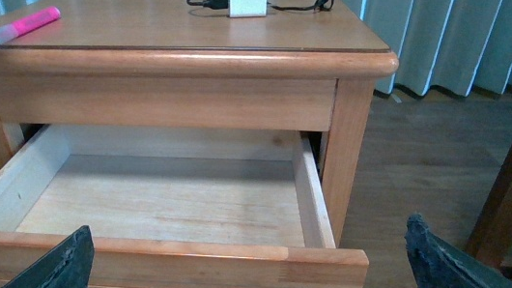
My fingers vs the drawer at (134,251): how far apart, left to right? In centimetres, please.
6.5 centimetres to the left

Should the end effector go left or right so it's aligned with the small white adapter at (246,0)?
right

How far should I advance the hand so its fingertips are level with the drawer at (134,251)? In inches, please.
5.1 inches

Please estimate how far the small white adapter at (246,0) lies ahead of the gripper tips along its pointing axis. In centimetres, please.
44.5 centimetres

